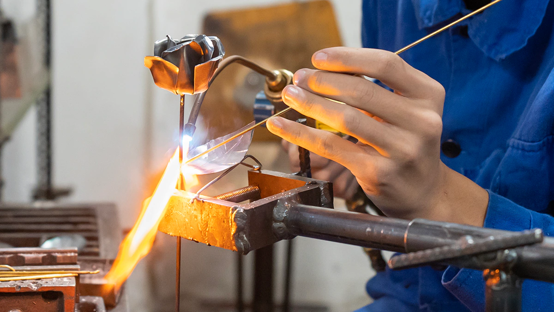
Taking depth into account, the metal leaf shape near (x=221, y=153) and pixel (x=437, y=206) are 0.191 m apart.
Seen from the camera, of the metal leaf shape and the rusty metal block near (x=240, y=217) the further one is the metal leaf shape.
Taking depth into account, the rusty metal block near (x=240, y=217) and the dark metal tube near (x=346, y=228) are 0.078 m apart.
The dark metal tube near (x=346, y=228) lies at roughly 0.550 m from the camera.
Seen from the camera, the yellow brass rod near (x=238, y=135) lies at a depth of 0.655 m.
